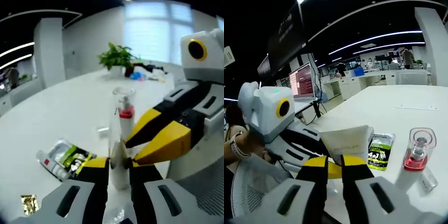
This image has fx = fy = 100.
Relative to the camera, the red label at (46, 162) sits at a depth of 0.184 meters.
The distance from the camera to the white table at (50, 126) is 0.353 meters.
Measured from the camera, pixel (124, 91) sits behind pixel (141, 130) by 0.081 meters.
